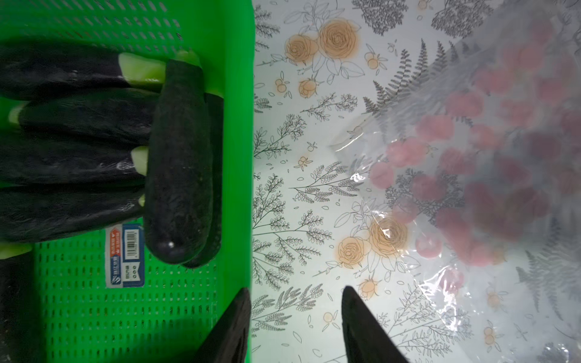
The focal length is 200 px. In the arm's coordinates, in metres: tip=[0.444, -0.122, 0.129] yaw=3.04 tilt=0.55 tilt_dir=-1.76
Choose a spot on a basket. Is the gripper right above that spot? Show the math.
Basket: at (239, 125)
Going straight down, the gripper lands at: (287, 243)
Gap right in the picture ≈ -0.028 m
Gap up in the picture ≈ 0.079 m
Picture right, in the arm's axes = (cos(yaw), sin(yaw)) = (cos(3.04), sin(3.04)) = (-0.995, 0.101)
Picture up, in the arm's axes = (-sin(yaw), cos(yaw)) = (-0.101, -0.995)
Move = gap right × picture right + gap up × picture up = -0.028 × (-0.995, 0.101) + 0.079 × (-0.101, -0.995) = (0.020, -0.081) m
New position = tip + move = (0.444, -0.122) + (0.020, -0.081) = (0.464, -0.203) m
Length of the move = √(0.020² + (-0.081)²) = 0.083 m
Lined up (within 0.02 m)? 0.083 ≥ 0.02, so no
